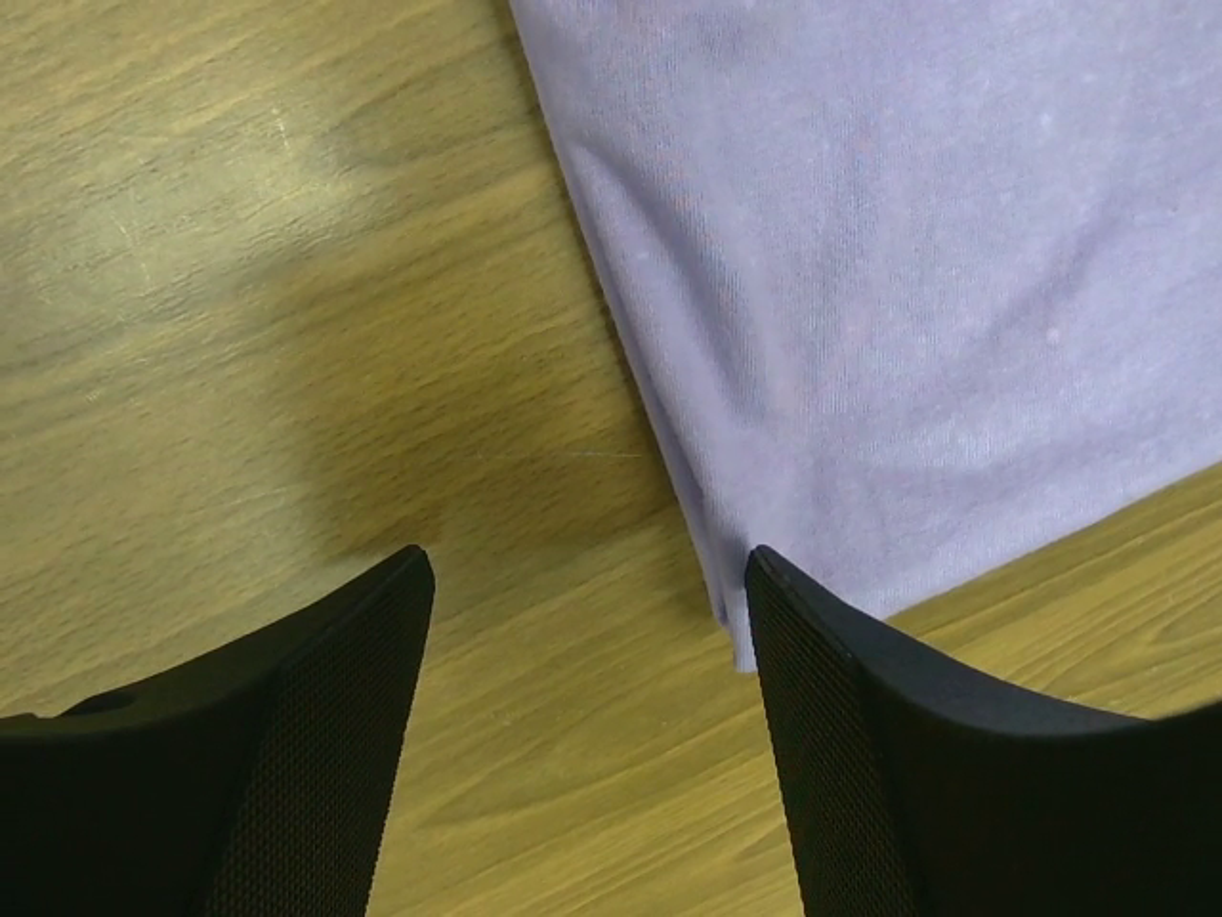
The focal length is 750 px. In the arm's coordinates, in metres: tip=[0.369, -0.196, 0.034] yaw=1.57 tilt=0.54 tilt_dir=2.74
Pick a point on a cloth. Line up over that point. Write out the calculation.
Cloth: pixel (905, 237)
Spot straight below the gripper: (568, 523)
Error right in the image ≈ 0.064 m
Error up in the image ≈ 0.060 m
Image right, in the arm's axes = (cos(yaw), sin(yaw)) = (cos(1.57), sin(1.57)) = (0.001, 1.000)
Image up, in the arm's axes = (-sin(yaw), cos(yaw)) = (-1.000, 0.001)
Move = error right × image right + error up × image up = 0.064 × (0.001, 1.000) + 0.060 × (-1.000, 0.001) = (-0.060, 0.064) m
Target = tip + move = (0.369, -0.196) + (-0.060, 0.064) = (0.309, -0.132) m
Length of the move = √((-0.060)² + 0.064²) = 0.088 m
Lined up before the move (within 0.02 m)? 0.088 ≥ 0.02, so no
